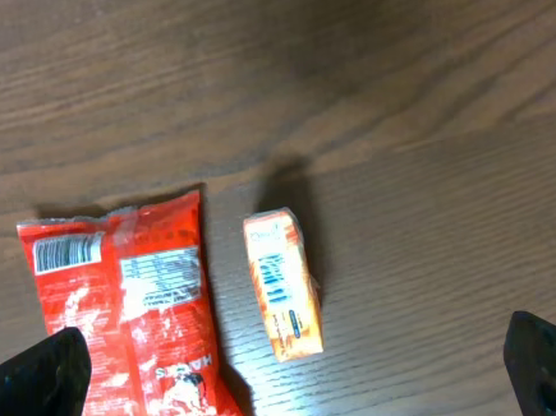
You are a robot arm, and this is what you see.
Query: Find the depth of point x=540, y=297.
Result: Depth: 252 millimetres.
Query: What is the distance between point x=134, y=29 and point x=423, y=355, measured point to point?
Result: I get 274 millimetres.
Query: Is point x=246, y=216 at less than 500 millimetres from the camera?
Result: Yes
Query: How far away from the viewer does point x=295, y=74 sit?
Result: Estimated at 258 millimetres.
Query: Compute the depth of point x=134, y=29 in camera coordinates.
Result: It's roughly 263 millimetres from the lens.
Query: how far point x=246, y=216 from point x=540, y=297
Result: Best guess: 189 millimetres.
